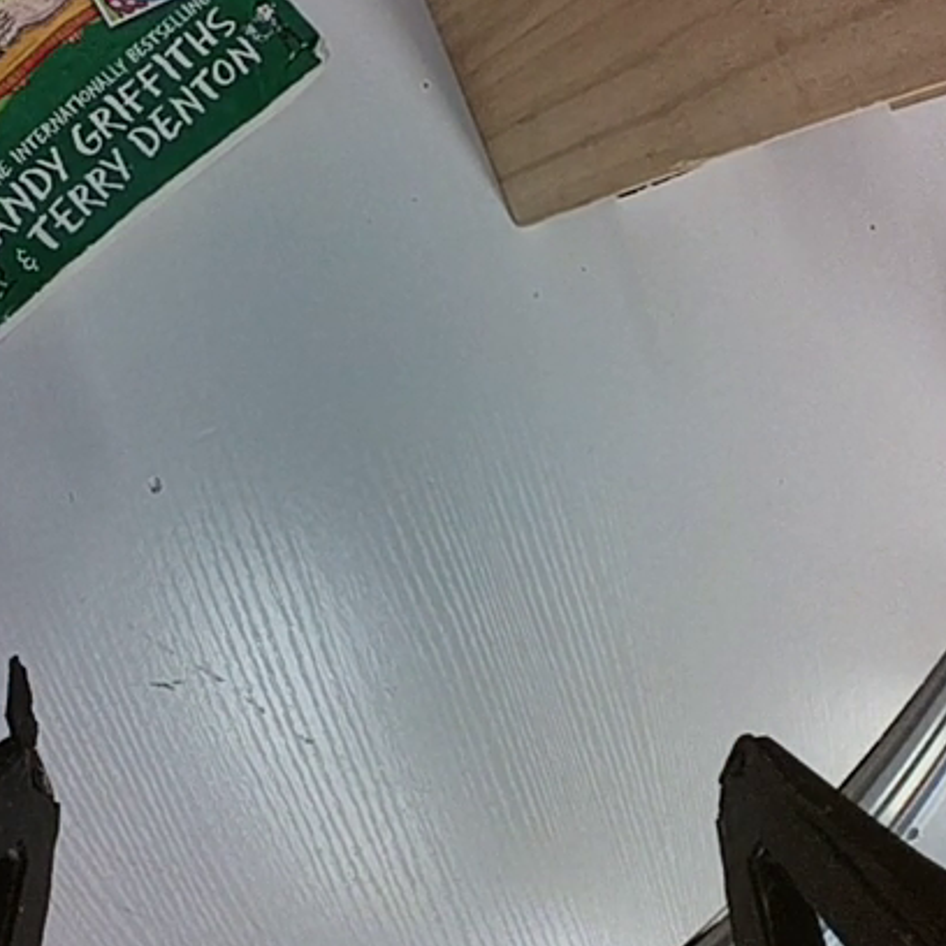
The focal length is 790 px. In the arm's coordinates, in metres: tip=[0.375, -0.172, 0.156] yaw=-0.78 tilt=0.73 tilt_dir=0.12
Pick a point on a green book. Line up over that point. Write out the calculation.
Green book: at (26, 35)
Spot straight below the gripper: (150, 608)
Error right in the picture ≈ -0.052 m
Error up in the picture ≈ 0.162 m
Picture right, in the arm's axes = (cos(yaw), sin(yaw)) = (cos(-0.78), sin(-0.78)) = (0.711, -0.703)
Picture up, in the arm's axes = (-sin(yaw), cos(yaw)) = (0.703, 0.711)
Move = error right × picture right + error up × picture up = -0.052 × (0.711, -0.703) + 0.162 × (0.703, 0.711) = (0.077, 0.152) m
New position = tip + move = (0.375, -0.172) + (0.077, 0.152) = (0.452, -0.020) m
Length of the move = √(0.077² + 0.152²) = 0.170 m
Lined up before moving (within 0.02 m)? 0.170 ≥ 0.02, so no
